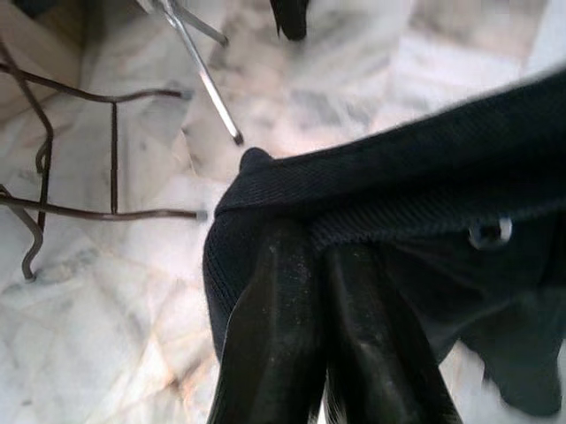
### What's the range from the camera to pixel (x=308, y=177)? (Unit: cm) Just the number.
8.3

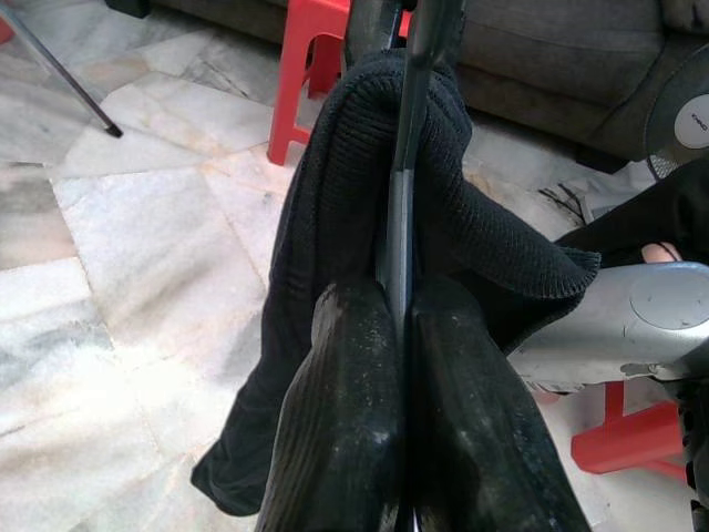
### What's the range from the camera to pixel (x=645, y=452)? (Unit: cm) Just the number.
77.2

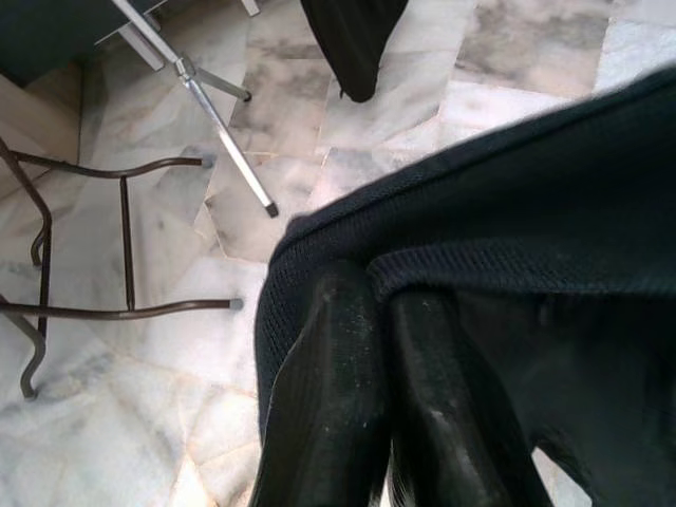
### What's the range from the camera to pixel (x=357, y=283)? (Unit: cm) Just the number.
7.7

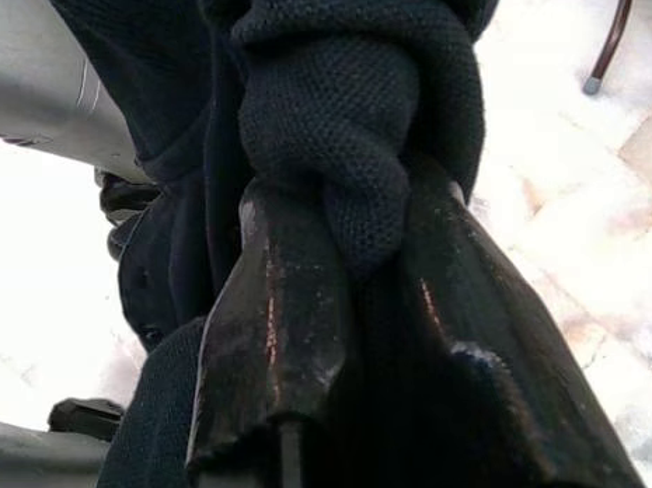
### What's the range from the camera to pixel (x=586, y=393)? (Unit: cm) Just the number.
7.3

